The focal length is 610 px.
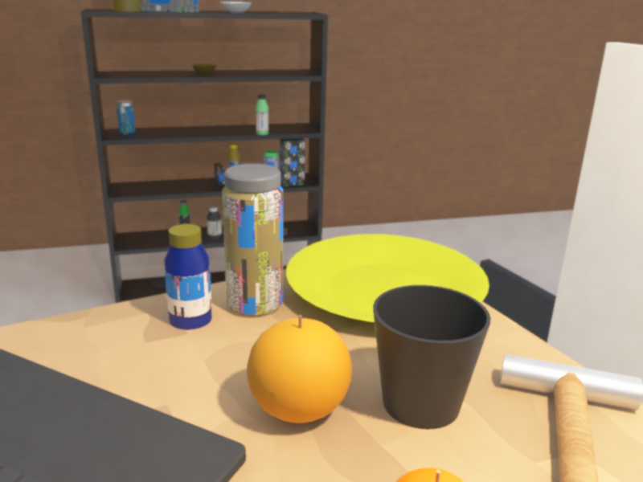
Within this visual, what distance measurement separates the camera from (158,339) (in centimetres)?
59.6

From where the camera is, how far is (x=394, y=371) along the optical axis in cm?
47.0

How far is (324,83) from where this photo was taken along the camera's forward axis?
234.6cm

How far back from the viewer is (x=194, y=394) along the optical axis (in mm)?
519

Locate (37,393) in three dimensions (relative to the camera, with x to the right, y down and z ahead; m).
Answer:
(-0.230, 0.123, 0.496)

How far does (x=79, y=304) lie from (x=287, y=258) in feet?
3.120

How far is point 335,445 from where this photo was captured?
18.37 inches

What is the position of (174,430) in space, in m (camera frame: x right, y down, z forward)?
(-0.111, 0.142, 0.460)

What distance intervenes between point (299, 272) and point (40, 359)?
0.278 m

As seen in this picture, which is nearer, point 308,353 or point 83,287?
point 308,353

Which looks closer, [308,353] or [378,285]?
[308,353]

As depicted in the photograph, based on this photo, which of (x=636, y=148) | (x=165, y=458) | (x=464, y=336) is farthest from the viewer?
(x=636, y=148)

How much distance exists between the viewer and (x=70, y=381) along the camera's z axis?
0.511m

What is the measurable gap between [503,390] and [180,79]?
1937 mm

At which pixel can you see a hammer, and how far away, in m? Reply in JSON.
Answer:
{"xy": [573, 405], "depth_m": 0.478}

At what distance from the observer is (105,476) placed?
41.6 centimetres

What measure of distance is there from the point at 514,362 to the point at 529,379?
0.059ft

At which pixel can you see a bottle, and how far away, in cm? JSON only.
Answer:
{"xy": [187, 279], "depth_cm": 59.2}

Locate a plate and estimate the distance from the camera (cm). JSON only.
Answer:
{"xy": [376, 270], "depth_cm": 74.2}

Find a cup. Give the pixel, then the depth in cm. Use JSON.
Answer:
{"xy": [424, 365], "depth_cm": 45.1}

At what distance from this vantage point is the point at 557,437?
461 millimetres
